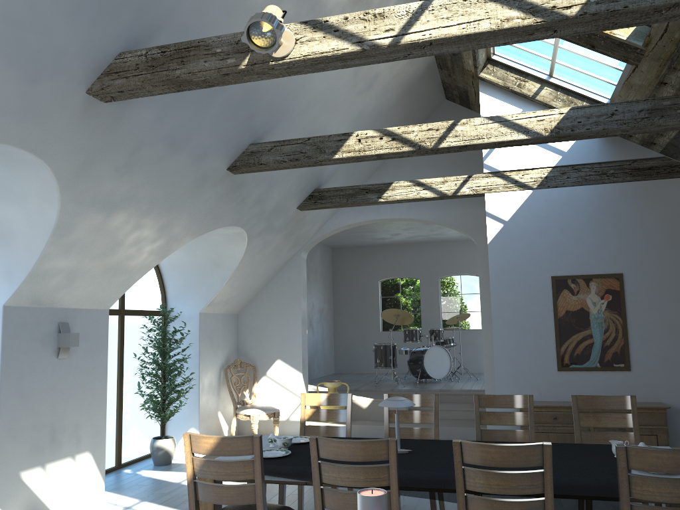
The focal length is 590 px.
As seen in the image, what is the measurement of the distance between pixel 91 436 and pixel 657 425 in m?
5.57

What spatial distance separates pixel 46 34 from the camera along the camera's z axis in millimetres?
3268

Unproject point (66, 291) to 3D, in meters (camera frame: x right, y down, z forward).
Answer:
(-2.44, 0.33, 5.27)

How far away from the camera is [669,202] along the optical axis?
636 cm

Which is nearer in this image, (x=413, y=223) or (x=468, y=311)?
(x=413, y=223)

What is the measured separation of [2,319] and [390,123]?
500 centimetres

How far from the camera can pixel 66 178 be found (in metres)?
4.21

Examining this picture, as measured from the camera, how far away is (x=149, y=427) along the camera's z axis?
7499 mm

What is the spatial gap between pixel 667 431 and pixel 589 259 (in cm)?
189

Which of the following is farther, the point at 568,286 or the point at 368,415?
the point at 368,415

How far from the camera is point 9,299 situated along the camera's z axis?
4.77 m

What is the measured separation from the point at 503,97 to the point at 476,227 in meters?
1.89

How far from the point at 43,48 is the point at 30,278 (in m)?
2.14

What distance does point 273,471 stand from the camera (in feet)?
11.7

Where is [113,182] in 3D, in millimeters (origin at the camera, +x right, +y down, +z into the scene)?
(-1769, -569, 4608)

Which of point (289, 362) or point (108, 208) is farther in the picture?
point (289, 362)

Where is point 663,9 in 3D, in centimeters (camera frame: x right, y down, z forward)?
(160, -122, 292)

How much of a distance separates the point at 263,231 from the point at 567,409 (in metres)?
4.01

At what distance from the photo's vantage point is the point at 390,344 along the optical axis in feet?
36.6

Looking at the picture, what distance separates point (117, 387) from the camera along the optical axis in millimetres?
6931

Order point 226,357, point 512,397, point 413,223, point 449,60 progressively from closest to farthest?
point 512,397 < point 449,60 < point 226,357 < point 413,223

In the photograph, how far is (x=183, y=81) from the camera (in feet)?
11.9

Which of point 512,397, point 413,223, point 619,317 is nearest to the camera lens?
point 512,397
